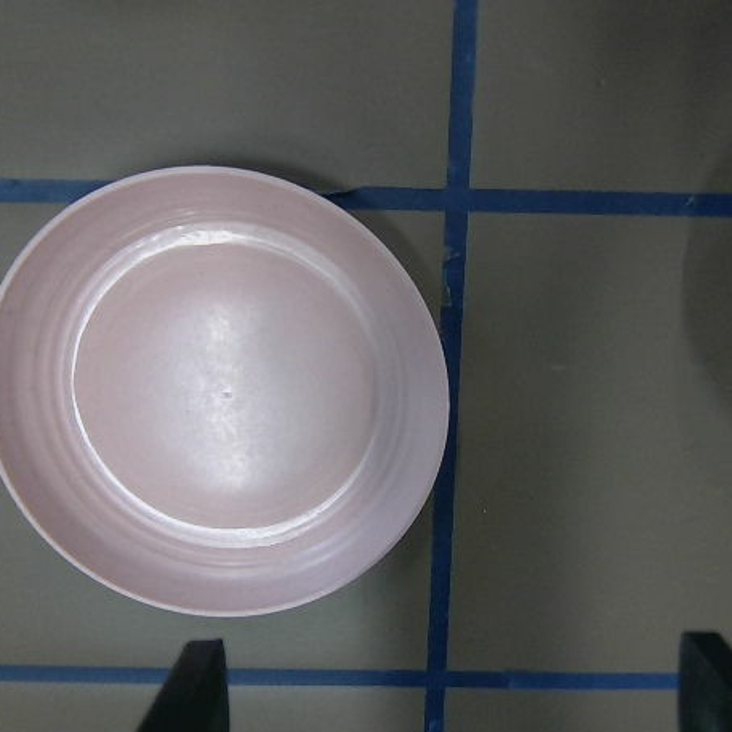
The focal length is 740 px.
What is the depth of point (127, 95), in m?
0.313
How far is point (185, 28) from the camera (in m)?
0.307
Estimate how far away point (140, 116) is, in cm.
31.6
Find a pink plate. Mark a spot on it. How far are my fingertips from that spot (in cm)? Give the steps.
Where the fingertips would meet: at (447, 653), depth ≈ 16.0 cm
Pink plate: at (213, 372), depth ≈ 34.3 cm
Forward = object depth - fingertip depth = 34.3 - 16.0 = 18.3 cm
Right of the fingertips ≈ -9.4 cm
Down from the fingertips ≈ -6.4 cm
Straight-line distance = √(forward² + right² + down²) = √(18.3² + (-9.4)² + (-6.4)²) = 21.5 cm
